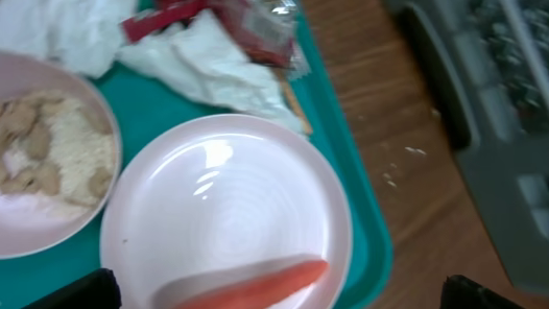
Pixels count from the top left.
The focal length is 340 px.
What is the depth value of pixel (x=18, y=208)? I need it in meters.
around 0.230 meters
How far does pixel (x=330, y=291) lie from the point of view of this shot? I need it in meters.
around 0.267 meters
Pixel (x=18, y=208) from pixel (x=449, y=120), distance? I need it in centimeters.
around 37.9 centimeters
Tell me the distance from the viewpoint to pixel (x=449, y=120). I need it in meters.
around 0.345 meters
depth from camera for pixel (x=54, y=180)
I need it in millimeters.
around 227 millimeters
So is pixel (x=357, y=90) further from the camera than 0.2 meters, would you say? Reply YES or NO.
YES
